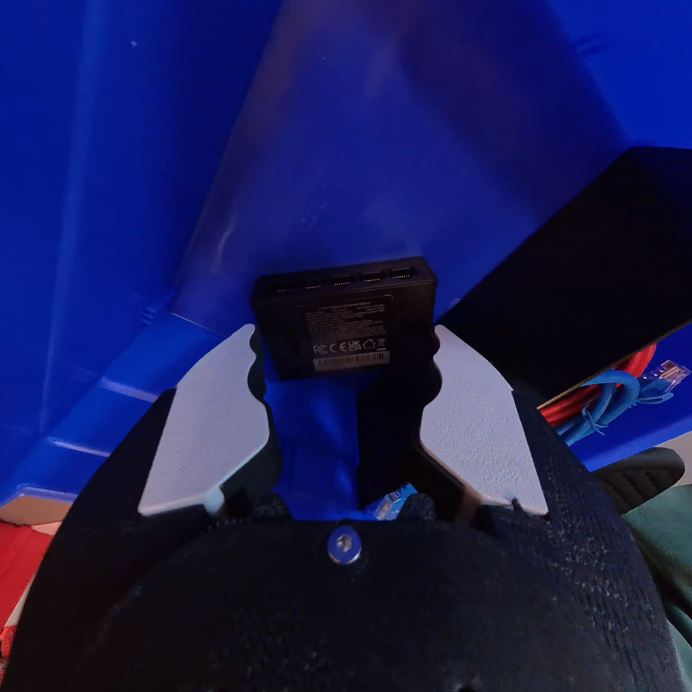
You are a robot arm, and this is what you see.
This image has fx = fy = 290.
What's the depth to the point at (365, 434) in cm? 18.2
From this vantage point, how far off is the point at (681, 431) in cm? 17.1
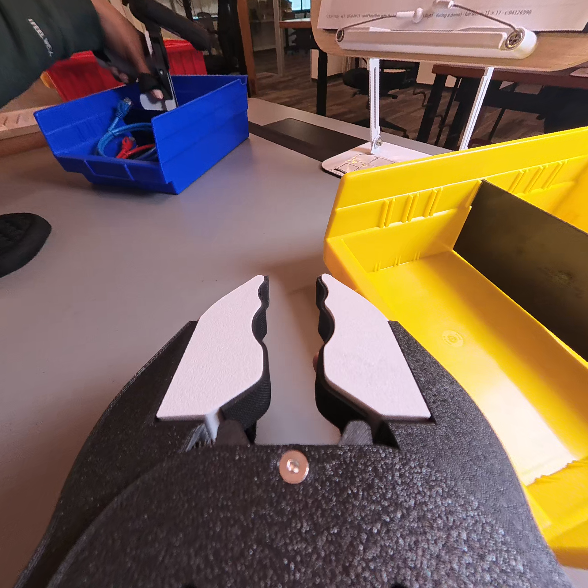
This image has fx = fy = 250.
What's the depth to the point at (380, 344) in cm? 8.4
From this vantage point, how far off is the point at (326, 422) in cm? 16.8
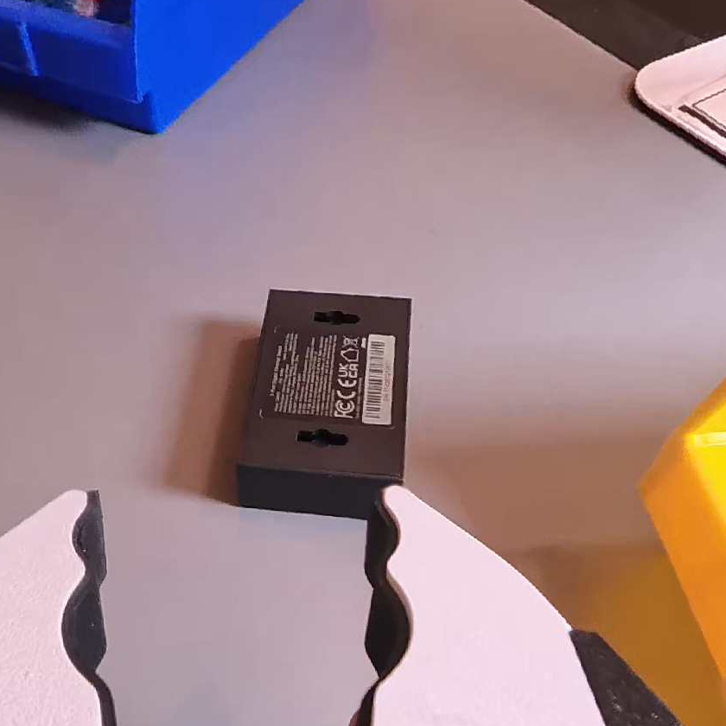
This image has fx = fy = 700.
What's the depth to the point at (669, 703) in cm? 19.9
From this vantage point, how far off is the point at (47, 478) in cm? 23.2
